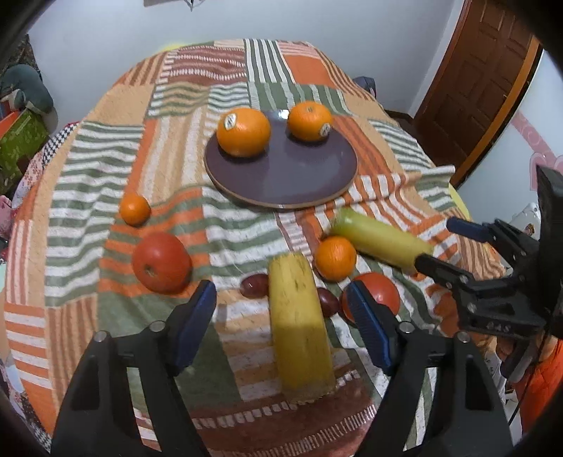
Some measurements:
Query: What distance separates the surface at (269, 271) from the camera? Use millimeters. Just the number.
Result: 160
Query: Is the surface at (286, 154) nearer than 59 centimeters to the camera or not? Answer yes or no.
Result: yes
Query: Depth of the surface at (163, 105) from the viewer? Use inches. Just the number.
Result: 12.1
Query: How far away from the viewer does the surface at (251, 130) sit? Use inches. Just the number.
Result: 9.1
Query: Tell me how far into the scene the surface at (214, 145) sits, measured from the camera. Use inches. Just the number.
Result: 10.2
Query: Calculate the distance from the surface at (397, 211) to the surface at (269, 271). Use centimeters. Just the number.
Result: 18.8
